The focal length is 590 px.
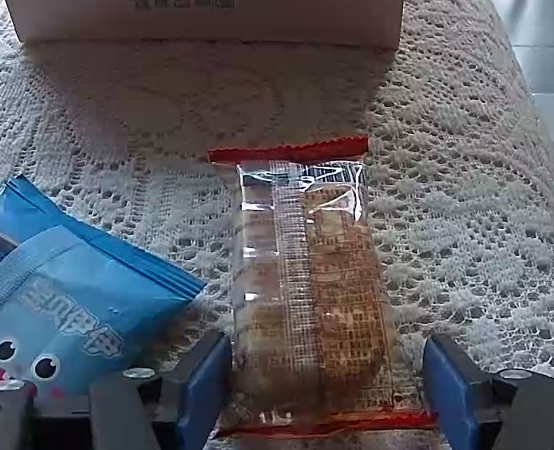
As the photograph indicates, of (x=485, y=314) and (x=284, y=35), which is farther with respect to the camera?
(x=284, y=35)

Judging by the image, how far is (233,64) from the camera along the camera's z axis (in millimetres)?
262

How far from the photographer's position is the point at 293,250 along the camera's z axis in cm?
14.8

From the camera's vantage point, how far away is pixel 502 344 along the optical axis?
0.16 meters

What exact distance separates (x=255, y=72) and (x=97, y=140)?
76 millimetres

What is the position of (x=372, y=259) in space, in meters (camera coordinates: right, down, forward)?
(0.023, 0.009, 0.144)

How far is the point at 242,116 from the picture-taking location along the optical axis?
0.24 m

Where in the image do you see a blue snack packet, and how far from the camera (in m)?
(37,299), 0.168 m

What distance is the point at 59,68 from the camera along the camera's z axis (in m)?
0.27

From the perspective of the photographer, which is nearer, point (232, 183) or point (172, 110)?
point (232, 183)

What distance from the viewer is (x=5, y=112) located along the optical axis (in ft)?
0.83

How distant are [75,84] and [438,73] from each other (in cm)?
16.6

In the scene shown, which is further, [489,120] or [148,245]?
[489,120]

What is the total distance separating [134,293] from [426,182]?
10.9cm

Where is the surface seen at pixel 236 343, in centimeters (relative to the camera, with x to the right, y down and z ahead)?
(-0.9, 2.7, 13.4)

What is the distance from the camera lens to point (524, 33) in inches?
48.12

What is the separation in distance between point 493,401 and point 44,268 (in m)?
0.14

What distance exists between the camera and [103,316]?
0.16m
